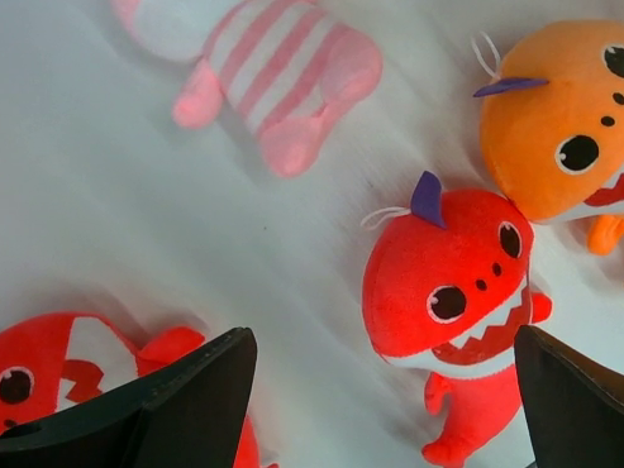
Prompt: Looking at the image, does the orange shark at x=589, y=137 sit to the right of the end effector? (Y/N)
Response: Y

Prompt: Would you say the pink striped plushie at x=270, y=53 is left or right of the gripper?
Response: For the pink striped plushie at x=270, y=53, it's left.

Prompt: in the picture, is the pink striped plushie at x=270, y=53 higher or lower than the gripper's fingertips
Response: In the picture, the pink striped plushie at x=270, y=53 appears higher than the gripper's fingertips.

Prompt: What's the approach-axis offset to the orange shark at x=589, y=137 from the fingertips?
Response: 15.4 cm forward.

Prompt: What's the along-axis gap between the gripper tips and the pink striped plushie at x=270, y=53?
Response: I'd say 19.9 cm.

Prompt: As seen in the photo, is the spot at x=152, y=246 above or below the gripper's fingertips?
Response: In the photo, the spot at x=152, y=246 is above the gripper's fingertips.

